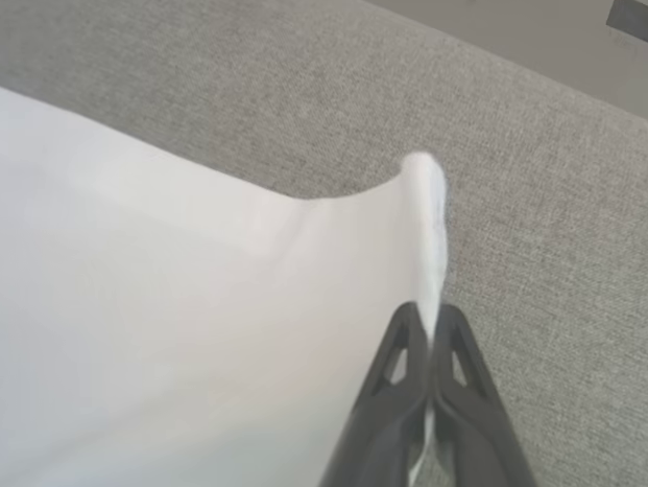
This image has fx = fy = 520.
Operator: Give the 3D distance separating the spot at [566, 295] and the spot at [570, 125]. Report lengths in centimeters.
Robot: 5.7 centimeters
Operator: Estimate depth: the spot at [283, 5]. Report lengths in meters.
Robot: 0.180 meters
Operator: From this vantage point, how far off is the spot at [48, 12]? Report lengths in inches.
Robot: 7.0 inches
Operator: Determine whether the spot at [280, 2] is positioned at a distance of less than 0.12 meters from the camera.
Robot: no
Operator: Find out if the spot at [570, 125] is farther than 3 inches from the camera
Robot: yes
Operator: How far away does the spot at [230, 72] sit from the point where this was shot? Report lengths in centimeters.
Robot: 16.8 centimeters
